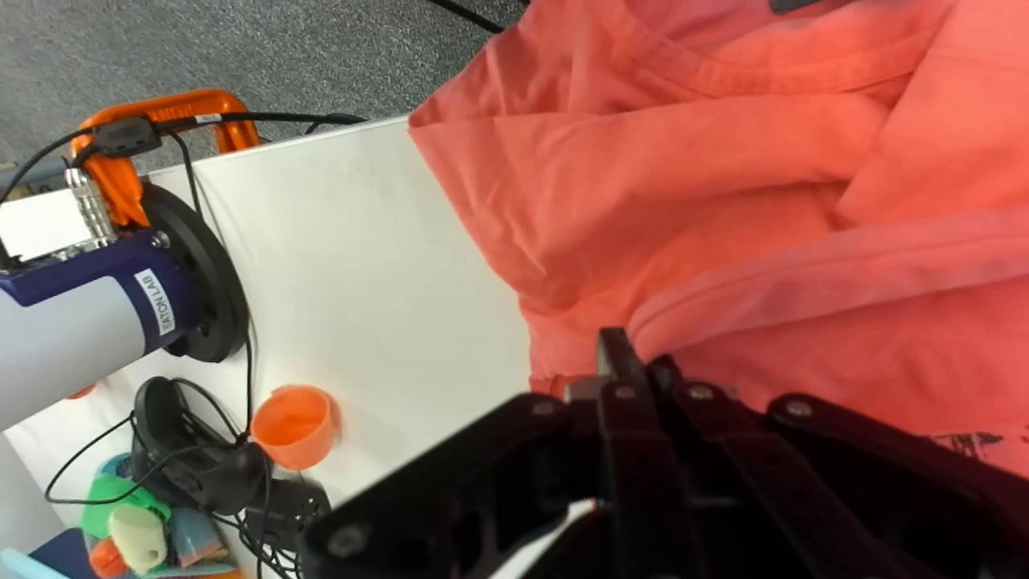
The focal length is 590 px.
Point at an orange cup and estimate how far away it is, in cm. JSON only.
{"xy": [293, 426], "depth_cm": 48.1}
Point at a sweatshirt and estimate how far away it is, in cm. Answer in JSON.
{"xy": [724, 152], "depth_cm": 21.0}
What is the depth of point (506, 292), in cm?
34.2
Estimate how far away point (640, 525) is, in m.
0.081
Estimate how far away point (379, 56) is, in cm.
122.2
